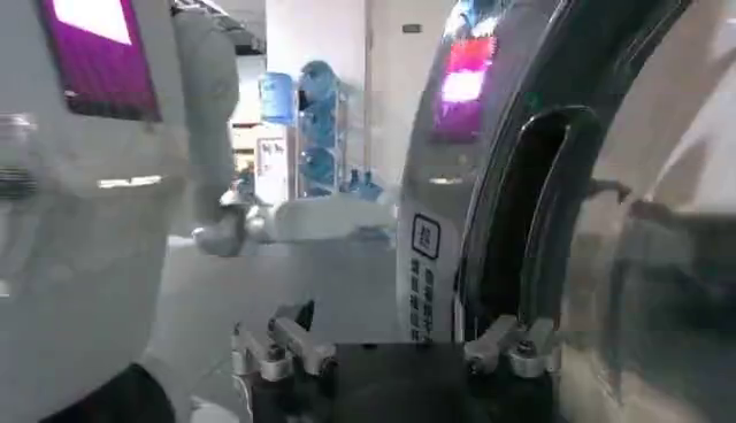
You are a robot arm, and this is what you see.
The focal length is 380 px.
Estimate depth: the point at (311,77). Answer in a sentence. Seen from the camera, the point at (311,77) lies at a depth of 1.79 metres.
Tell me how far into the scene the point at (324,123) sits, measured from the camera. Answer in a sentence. From the lens, the point at (324,123) is about 1.82 metres away.
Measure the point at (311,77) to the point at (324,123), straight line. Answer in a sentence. The distance of the point at (311,77) from the point at (324,123) is about 0.22 metres.
